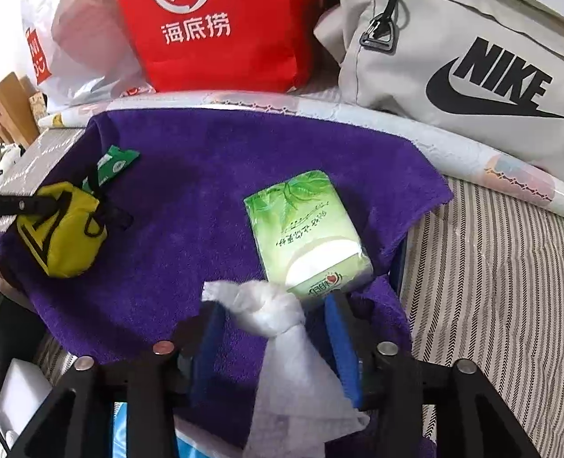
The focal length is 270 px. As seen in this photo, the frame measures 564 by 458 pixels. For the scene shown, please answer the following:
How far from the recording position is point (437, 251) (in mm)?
172

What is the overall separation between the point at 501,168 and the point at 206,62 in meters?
0.32

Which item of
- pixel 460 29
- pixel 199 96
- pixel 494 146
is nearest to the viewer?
pixel 460 29

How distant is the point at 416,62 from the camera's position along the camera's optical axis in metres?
0.17

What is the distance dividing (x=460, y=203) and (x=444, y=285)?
0.08 metres

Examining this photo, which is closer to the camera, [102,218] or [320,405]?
[320,405]

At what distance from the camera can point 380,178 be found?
17.4 centimetres

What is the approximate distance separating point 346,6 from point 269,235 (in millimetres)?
224

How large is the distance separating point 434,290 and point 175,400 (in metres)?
0.16

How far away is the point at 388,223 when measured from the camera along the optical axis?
15.0 centimetres

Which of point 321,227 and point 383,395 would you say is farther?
point 321,227

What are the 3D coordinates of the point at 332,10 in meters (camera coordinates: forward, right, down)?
(0.212, 0.054, -0.224)

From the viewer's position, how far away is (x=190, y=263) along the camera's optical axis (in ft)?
0.58

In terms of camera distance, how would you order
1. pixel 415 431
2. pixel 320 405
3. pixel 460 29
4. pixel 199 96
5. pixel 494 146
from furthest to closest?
pixel 199 96 > pixel 494 146 > pixel 460 29 > pixel 320 405 > pixel 415 431

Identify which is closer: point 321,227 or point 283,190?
point 321,227

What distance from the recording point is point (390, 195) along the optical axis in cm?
16.1

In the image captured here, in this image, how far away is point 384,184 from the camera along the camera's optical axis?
0.552 ft

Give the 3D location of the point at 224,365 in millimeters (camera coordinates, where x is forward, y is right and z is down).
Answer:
(138, -32, 76)

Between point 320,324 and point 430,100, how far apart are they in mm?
194

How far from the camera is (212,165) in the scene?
0.23 metres

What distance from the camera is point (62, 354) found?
147mm

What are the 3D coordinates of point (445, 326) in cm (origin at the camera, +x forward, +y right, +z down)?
(14.3, 10.3, 6.1)

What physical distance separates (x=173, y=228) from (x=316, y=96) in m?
0.21
